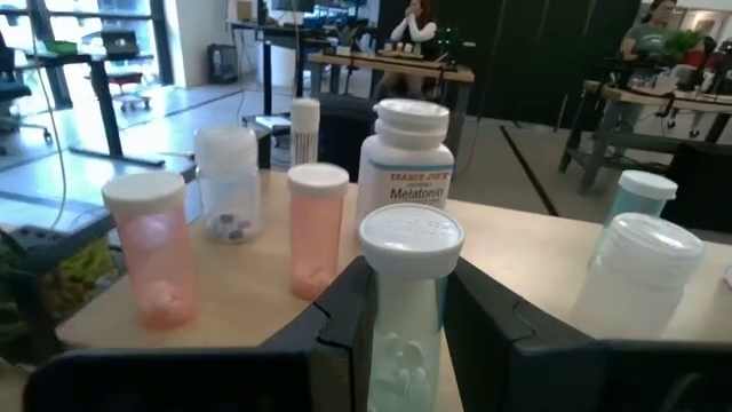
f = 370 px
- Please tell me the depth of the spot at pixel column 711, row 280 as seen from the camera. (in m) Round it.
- 0.2 m
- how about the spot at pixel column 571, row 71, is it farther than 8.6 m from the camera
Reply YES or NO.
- NO
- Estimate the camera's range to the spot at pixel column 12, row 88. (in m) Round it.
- 2.5 m
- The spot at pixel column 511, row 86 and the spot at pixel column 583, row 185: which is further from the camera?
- the spot at pixel column 511, row 86
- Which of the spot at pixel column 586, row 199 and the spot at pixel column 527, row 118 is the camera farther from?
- the spot at pixel column 527, row 118
